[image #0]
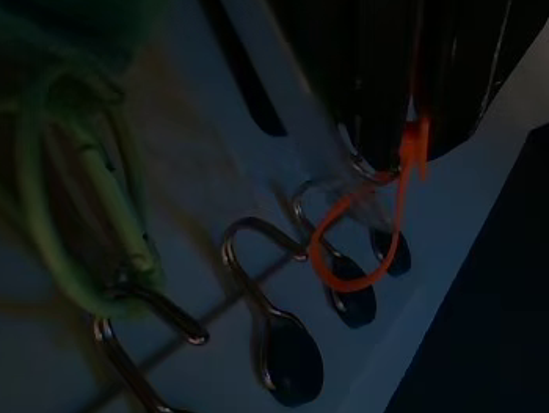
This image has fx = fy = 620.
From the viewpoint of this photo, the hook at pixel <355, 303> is 19 centimeters away.
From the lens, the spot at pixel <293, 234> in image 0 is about 18 centimeters away.
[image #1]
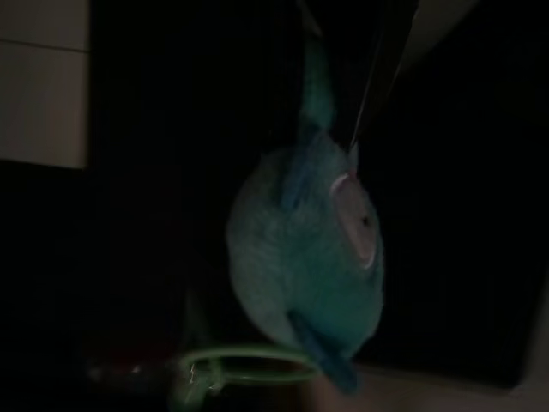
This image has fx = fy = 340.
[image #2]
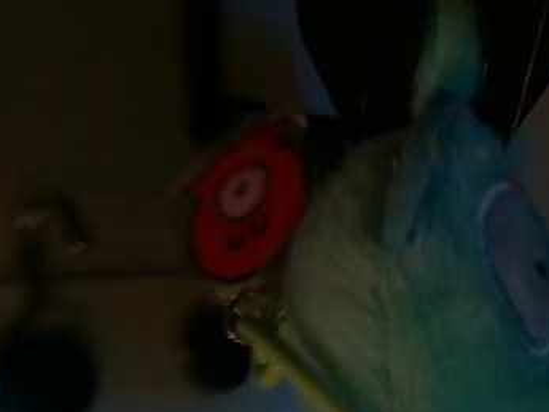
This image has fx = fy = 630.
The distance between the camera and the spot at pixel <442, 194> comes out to 6 centimeters.
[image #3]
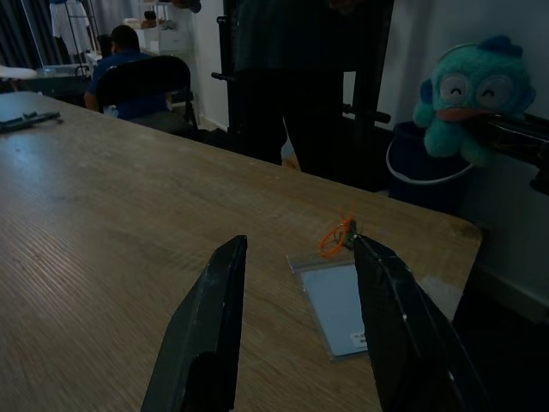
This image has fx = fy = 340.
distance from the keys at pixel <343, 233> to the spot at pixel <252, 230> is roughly 9 centimeters
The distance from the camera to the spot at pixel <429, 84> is 32 centimeters.
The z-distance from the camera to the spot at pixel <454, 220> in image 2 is 6 centimeters.
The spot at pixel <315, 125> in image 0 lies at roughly 9 centimeters from the camera.
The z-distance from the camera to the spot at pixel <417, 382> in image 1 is 82 centimeters.
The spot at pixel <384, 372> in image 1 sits 82 centimeters from the camera.
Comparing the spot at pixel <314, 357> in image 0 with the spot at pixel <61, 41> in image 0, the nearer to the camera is the spot at pixel <61, 41> in image 0.
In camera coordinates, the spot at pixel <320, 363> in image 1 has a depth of 7 centimeters.
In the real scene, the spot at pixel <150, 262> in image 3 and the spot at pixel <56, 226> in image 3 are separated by 13 centimeters, point to point.
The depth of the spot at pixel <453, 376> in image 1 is 80 centimeters.
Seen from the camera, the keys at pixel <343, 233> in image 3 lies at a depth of 35 centimeters.
